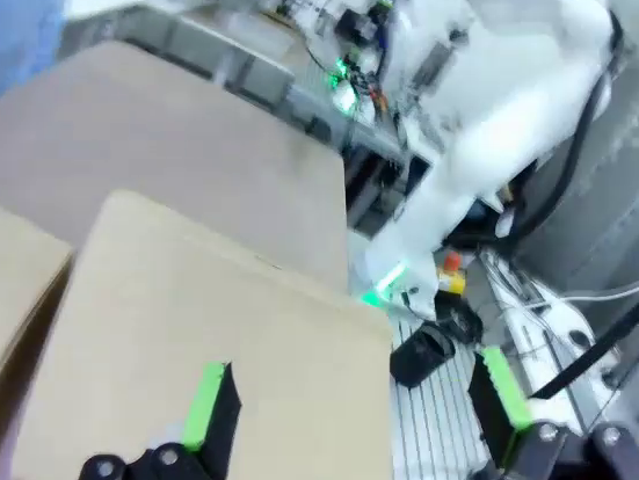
does the camera sit more than 50 inches from the point at (346, 122) Answer: yes
Distance, the point at (6, 275) to the point at (73, 424)? Answer: approximately 4.3 inches
Which one is more distant from the lens: the point at (622, 148) or the point at (73, 424)? Answer: the point at (622, 148)
